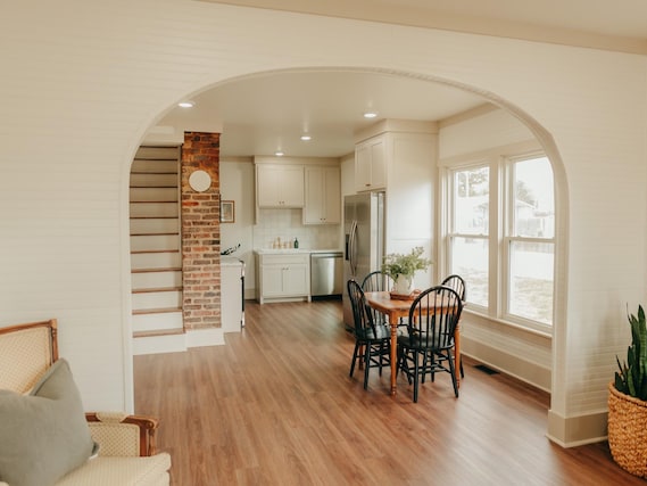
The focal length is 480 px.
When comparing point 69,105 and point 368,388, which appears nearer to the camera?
point 69,105

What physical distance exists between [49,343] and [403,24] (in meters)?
2.41

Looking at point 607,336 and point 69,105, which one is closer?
point 69,105

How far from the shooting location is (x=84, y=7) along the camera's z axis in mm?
2230

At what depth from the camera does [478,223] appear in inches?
202

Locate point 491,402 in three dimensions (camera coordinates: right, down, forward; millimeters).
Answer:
(1359, 1285, 3891)

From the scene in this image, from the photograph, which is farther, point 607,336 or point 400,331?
point 400,331

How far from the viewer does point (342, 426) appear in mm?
3468

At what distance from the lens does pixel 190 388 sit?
424cm

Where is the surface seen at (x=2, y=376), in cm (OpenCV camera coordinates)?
(-127, 53, 193)

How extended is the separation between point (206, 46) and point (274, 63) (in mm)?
348

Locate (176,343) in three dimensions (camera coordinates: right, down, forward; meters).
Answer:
(-1.66, 1.13, 5.47)

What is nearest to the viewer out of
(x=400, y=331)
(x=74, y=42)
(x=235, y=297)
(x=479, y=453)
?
(x=74, y=42)

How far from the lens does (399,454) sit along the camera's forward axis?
303 centimetres

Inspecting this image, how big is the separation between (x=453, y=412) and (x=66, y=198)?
3.02 metres

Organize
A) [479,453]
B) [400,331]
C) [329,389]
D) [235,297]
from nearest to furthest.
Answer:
[479,453], [329,389], [400,331], [235,297]

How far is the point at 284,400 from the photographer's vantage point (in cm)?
398

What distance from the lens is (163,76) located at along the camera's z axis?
234cm

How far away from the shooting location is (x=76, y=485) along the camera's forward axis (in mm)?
1811

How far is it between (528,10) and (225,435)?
10.7ft

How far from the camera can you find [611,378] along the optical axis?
3.22m

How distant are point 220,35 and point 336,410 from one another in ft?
9.07

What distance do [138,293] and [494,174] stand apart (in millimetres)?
4134
